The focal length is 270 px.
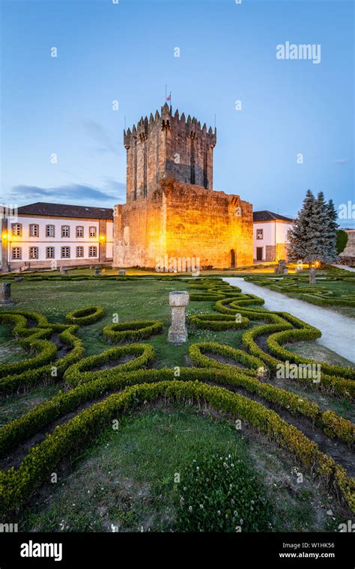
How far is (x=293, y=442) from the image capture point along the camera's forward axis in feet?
9.27

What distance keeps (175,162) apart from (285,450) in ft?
108

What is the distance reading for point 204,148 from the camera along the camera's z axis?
1369 inches

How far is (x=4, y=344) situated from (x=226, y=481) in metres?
5.96

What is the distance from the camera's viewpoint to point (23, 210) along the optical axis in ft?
122

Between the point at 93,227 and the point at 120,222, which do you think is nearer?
the point at 120,222

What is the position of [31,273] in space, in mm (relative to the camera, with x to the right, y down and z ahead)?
(-13714, -1022, 25516)

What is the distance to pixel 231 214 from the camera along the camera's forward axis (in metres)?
30.7

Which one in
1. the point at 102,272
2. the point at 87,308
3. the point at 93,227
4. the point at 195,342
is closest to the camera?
the point at 195,342

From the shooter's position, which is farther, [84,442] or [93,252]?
[93,252]

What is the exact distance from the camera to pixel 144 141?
3394cm

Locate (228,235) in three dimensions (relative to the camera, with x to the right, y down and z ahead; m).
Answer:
(5.80, -5.55, 30.66)

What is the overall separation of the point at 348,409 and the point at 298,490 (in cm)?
184

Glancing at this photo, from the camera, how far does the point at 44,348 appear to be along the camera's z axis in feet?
18.1

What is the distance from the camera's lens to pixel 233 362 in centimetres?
518

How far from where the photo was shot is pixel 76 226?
41062 millimetres

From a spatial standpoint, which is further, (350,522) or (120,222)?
(120,222)

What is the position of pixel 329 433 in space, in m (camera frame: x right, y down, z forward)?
(1.75, 1.72, 3.13)

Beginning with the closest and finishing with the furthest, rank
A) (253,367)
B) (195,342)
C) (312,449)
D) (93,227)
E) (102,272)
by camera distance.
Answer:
(312,449)
(253,367)
(195,342)
(102,272)
(93,227)

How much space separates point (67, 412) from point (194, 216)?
25809mm

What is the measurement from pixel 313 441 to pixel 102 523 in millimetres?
2279

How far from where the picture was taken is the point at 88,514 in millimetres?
2189

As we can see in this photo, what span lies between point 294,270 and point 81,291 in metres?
24.0
